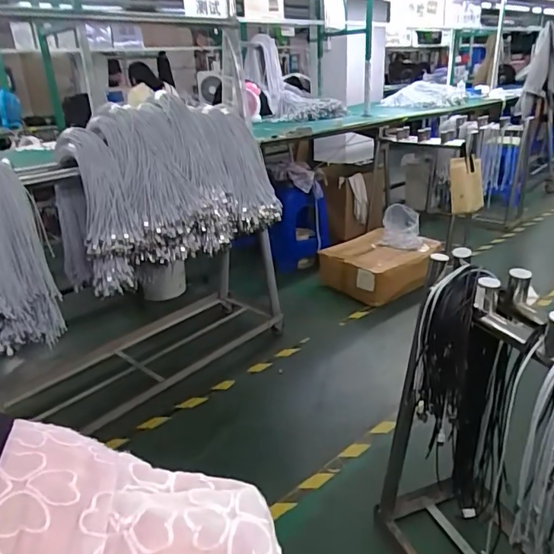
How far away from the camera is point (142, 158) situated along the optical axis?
1498mm

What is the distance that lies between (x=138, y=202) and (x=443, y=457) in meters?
1.185

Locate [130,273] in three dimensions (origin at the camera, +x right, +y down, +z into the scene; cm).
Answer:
(-48.8, -1.1, 156.9)

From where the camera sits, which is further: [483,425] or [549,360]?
[483,425]

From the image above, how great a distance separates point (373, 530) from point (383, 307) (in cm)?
127.3

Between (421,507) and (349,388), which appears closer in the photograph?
(421,507)

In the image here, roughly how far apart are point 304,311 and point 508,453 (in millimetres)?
1535

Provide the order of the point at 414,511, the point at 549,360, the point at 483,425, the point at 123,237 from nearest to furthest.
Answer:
the point at 549,360 < the point at 483,425 < the point at 414,511 < the point at 123,237

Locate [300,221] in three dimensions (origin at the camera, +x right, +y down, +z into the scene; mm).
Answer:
(143, -340, 2909)

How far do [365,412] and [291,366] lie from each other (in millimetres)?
374

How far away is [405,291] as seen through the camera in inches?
93.00

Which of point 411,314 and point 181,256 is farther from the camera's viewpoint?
point 411,314

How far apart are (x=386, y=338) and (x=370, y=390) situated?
14.70 inches

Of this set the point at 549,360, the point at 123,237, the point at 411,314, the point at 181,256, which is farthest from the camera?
the point at 411,314

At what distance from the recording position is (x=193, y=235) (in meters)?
1.613

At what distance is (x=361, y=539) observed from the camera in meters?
1.263

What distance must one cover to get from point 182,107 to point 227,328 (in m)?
1.029

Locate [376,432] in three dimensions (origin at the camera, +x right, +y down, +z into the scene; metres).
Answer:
(0.335, 0.525, 1.589)

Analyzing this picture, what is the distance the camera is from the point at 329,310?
238.7 centimetres

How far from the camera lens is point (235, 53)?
6.414 ft

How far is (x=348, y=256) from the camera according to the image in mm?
2575

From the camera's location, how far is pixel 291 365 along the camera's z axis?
2014mm

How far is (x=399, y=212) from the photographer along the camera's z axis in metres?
2.605
